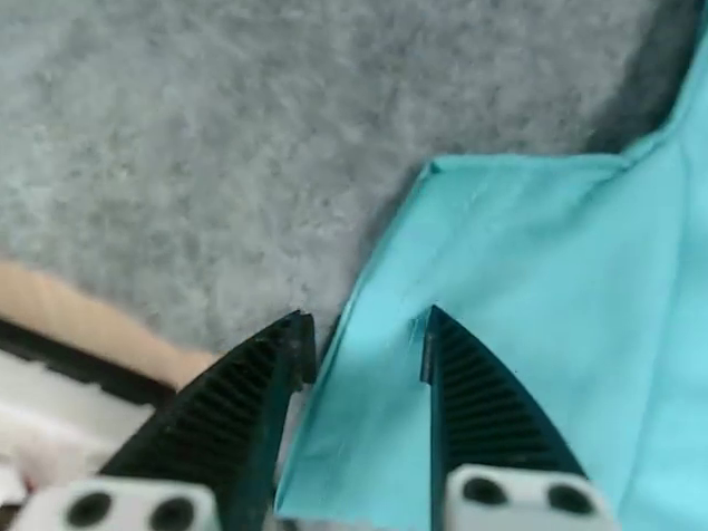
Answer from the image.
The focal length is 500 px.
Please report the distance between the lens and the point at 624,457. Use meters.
0.13
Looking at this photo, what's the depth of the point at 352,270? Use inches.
5
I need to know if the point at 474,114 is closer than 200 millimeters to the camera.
Yes
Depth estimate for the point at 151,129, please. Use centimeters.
10
